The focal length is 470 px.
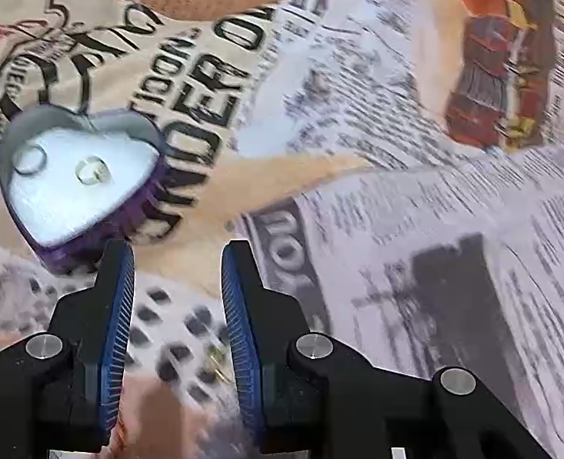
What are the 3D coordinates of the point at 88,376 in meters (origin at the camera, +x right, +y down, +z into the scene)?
(-0.032, 0.027, 0.075)

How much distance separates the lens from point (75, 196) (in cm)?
24.2

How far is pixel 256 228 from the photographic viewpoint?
0.234m

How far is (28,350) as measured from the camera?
0.246ft

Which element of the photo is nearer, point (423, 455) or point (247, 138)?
point (423, 455)

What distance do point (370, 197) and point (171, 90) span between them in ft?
0.504

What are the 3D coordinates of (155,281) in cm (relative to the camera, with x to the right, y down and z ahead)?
(-5.6, 2.5, 21.1)

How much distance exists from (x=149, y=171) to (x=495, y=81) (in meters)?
0.342

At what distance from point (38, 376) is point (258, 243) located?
161mm

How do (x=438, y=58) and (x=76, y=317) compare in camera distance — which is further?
(x=438, y=58)

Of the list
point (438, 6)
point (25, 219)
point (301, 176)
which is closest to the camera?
point (25, 219)

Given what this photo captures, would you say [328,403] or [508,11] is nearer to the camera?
[328,403]

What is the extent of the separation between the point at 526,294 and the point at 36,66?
0.365 meters

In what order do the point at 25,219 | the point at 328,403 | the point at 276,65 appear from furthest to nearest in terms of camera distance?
the point at 276,65
the point at 25,219
the point at 328,403

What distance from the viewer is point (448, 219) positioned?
0.878 feet

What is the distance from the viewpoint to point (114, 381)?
80 mm

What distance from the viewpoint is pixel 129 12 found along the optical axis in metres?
0.432

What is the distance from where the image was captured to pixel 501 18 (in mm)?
466

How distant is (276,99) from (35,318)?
20.7 centimetres

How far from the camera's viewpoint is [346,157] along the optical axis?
266mm

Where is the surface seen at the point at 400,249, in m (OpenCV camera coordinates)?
(0.063, 0.012, 0.249)

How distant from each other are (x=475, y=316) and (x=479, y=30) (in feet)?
1.156

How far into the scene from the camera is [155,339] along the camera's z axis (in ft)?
0.646
